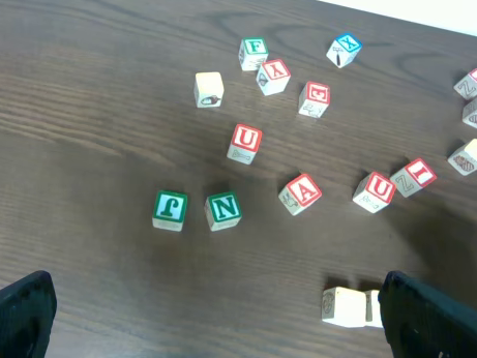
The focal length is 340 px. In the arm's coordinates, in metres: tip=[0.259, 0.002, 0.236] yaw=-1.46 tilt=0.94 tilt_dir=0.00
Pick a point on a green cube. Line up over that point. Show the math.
Green cube: at (169, 212)
Spot straight below the gripper: (173, 328)
Offset right in the image ≈ -0.012 m
Offset up in the image ≈ 0.102 m
Image right, in the arm's axes = (cos(yaw), sin(yaw)) = (cos(-1.46), sin(-1.46)) = (0.111, -0.994)
Image up, in the arm's axes = (-sin(yaw), cos(yaw)) = (0.994, 0.111)
Move = offset right × image right + offset up × image up = -0.012 × (0.111, -0.994) + 0.102 × (0.994, 0.111) = (0.100, 0.023) m
Goal = tip + move = (0.259, 0.002) + (0.100, 0.023) = (0.359, 0.025) m
Distance to move = √(0.100² + 0.023²) = 0.103 m
Lined up to begin with (within 0.02 m)? 0.103 ≥ 0.02, so no
